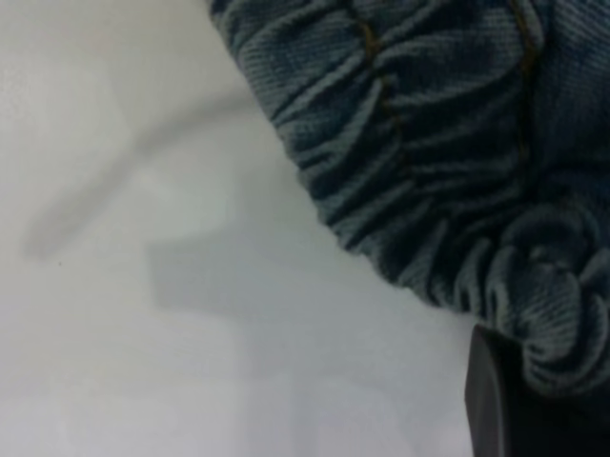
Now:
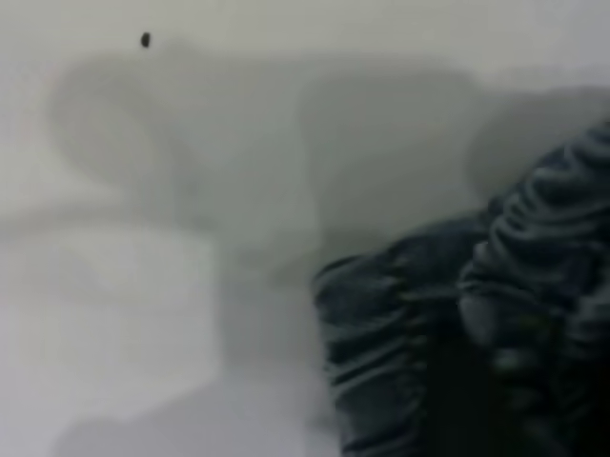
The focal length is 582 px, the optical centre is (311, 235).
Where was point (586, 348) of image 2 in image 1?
on the gripper
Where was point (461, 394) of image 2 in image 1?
on the gripper
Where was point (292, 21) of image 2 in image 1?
out of view
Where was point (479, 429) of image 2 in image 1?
on the gripper
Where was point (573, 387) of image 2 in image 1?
on the gripper
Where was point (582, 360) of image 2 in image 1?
on the gripper
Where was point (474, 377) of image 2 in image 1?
on the gripper
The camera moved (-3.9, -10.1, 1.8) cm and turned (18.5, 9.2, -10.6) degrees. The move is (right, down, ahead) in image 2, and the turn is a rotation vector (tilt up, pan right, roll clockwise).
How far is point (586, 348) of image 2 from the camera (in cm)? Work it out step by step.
Same point in image 1: it moves with the camera, so can't triangulate
Estimated depth ≈ 11.7 cm
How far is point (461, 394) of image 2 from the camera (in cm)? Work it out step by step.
Same point in image 1: it moves with the camera, so can't triangulate
Estimated depth ≈ 9.8 cm
